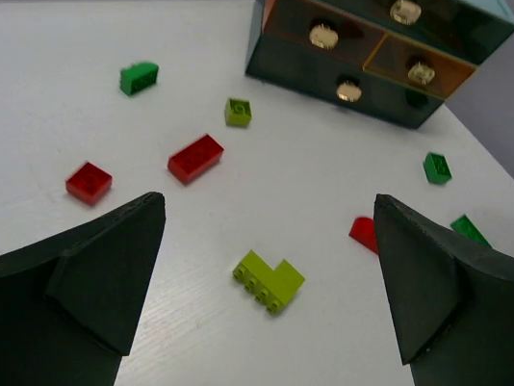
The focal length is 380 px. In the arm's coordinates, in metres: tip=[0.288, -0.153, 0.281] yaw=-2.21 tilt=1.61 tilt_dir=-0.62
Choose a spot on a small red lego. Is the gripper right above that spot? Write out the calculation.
Small red lego: at (186, 165)
Where the gripper would land: (166, 362)
Gap right in the image ~ -0.023 m (measured in the arm's xy plane; from this camera angle, the point appears right of the landing spot)
Gap up in the image ~ 0.200 m
Image right, in the arm's axes = (cos(yaw), sin(yaw)) = (cos(-2.21), sin(-2.21)) = (-0.597, -0.803)
Image up, in the arm's axes = (-sin(yaw), cos(yaw)) = (0.803, -0.597)
Move = gap right * image right + gap up * image up = -0.023 * (-0.597, -0.803) + 0.200 * (0.803, -0.597) = (0.174, -0.101) m
New position = tip + move = (0.288, -0.153) + (0.174, -0.101) = (0.462, -0.254) m
Length of the move = sqrt(0.174**2 + (-0.101)**2) = 0.201 m
Lined up (within 0.02 m)? 0.201 >= 0.02, so no
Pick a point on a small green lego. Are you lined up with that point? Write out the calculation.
Small green lego: at (139, 76)
Where the gripper would land: (166, 362)
Gap right in the image ~ -0.107 m
Gap up in the image ~ 0.309 m
Image right, in the arm's axes = (cos(yaw), sin(yaw)) = (cos(-2.21), sin(-2.21)) = (-0.597, -0.803)
Image up, in the arm's axes = (-sin(yaw), cos(yaw)) = (0.803, -0.597)
Move = gap right * image right + gap up * image up = -0.107 * (-0.597, -0.803) + 0.309 * (0.803, -0.597) = (0.312, -0.099) m
New position = tip + move = (0.288, -0.153) + (0.312, -0.099) = (0.600, -0.252) m
Length of the move = sqrt(0.312**2 + (-0.099)**2) = 0.327 m
Lined up (within 0.02 m)? 0.327 >= 0.02, so no
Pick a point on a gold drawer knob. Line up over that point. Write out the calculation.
Gold drawer knob: at (406, 12)
Where the gripper would land: (166, 362)
Gap right in the image ~ 0.197 m
Gap up in the image ~ 0.390 m
Image right, in the arm's axes = (cos(yaw), sin(yaw)) = (cos(-2.21), sin(-2.21)) = (-0.597, -0.803)
Image up, in the arm's axes = (-sin(yaw), cos(yaw)) = (0.803, -0.597)
Move = gap right * image right + gap up * image up = 0.197 * (-0.597, -0.803) + 0.390 * (0.803, -0.597) = (0.196, -0.391) m
New position = tip + move = (0.288, -0.153) + (0.196, -0.391) = (0.484, -0.544) m
Length of the move = sqrt(0.196**2 + (-0.391)**2) = 0.437 m
Lined up before moving (within 0.02 m)? 0.437 >= 0.02, so no
